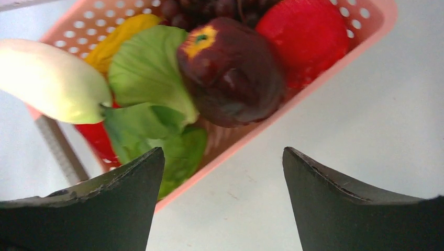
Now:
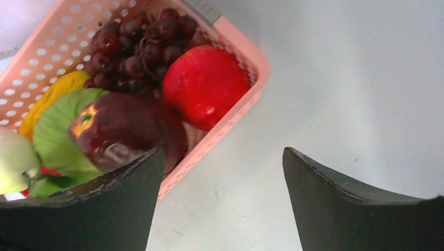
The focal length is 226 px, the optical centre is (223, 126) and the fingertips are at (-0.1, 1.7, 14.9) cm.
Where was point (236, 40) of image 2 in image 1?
out of view
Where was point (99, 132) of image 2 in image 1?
[221, 52]
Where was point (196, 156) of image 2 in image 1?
[296, 104]
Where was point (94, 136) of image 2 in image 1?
[215, 56]
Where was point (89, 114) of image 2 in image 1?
[205, 34]
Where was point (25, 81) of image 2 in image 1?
[96, 15]
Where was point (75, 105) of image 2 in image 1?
[163, 38]
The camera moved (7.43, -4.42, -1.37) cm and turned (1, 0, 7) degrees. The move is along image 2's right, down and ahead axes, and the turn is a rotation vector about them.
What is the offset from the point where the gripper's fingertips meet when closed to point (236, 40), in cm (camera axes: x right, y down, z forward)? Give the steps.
Same point in image 1: out of view, so can't triangulate
Depth by eye ≈ 17.1 cm
Right of the camera = (x - centre x) × depth / focal length = (236 - 223) × 17.1 / 226 = 1.0 cm
Down from the camera = (y - centre y) × depth / focal length = (40 - 126) × 17.1 / 226 = -6.5 cm
Offset = (right, down, depth) - fingertips = (1.0, -6.5, 17.1) - (-0.1, 1.7, 14.9) = (1.1, -8.2, 2.2) cm
Between the fingers? no
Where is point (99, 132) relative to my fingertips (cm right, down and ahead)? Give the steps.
Same point in image 1: (221, 52)
Lens distortion: small
Corrected for the turn = (221, 52) rotated by (-1, 0, -7) degrees = (212, 57)
Parallax in x = 212 - 99 = 113 px
Pixels from centre = 212 - 223 = -11 px
Depth = (focal length × move right - pixels from centre × move ahead) / parallax = (226 × 7.43 - (-11) × (-1.37)) / 113 = (1679.18 - 15.07) / 113 = 1664.11 / 113 = 14.7 cm
Right of the camera = (x - centre x) × depth / focal length = (99 - 223) × 14.7 / 226 = -8.1 cm
Down from the camera = (y - centre y) × depth / focal length = (132 - 126) × 14.7 / 226 = 0.4 cm
Offset = (right, down, depth) - fingertips = (-8.1, 0.4, 14.7) - (-0.1, 1.7, 14.9) = (-8.0, -1.3, -0.2) cm
Between the fingers? no
